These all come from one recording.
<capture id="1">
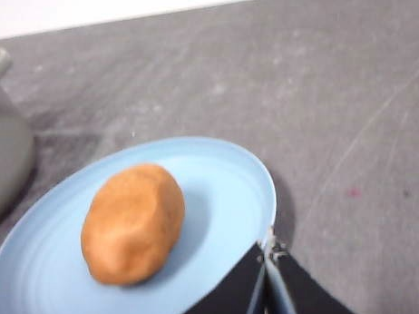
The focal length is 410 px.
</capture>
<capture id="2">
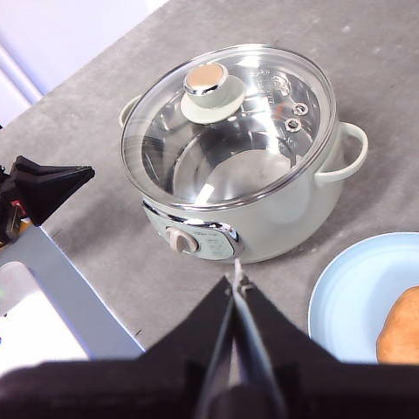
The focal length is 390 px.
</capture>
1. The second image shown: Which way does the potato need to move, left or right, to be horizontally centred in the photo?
left
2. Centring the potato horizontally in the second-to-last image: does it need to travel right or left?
right
